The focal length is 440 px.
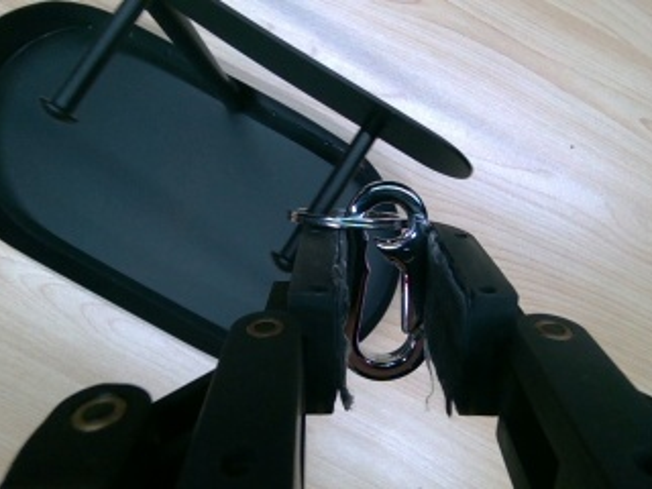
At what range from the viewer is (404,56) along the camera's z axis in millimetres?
296

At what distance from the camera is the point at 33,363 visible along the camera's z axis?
30.4 cm

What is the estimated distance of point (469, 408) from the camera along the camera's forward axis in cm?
7.9

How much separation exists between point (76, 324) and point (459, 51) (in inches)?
12.46

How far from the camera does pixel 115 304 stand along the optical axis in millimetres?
302

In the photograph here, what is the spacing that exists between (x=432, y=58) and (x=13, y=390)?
0.36m

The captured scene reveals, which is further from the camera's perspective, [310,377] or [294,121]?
[294,121]

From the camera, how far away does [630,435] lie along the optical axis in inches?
1.94

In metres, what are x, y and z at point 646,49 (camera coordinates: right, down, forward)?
(0.221, -0.134, 0.292)

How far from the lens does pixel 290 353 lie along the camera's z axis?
6.6 cm

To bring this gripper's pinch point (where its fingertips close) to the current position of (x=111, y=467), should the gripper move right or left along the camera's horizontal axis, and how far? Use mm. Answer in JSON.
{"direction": "left", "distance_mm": 38}

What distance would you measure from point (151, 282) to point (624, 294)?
0.32 meters

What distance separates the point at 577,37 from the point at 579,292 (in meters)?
0.17

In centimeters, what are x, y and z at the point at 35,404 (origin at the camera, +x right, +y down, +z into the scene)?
(-19.4, 10.7, 30.5)

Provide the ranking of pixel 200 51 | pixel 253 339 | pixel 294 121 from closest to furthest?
pixel 253 339 → pixel 200 51 → pixel 294 121

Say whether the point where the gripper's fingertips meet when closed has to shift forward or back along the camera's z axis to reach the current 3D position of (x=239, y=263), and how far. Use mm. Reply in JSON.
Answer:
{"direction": "forward", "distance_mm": 188}

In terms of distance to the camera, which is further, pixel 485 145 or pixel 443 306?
pixel 485 145

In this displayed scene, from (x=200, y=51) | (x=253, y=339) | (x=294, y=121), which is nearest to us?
(x=253, y=339)

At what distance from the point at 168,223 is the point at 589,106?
297 mm

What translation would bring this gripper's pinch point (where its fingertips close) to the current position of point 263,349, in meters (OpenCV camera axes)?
(-0.024, 0.009, -0.044)

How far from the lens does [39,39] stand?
0.967 feet

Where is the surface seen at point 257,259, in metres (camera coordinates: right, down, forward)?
(-0.045, 0.010, 0.299)

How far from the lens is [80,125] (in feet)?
0.98

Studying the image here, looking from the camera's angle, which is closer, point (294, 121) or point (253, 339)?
point (253, 339)

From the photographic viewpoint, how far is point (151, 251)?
30.1cm

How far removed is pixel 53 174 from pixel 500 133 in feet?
0.99

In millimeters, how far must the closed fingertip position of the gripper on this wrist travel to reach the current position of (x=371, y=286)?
186
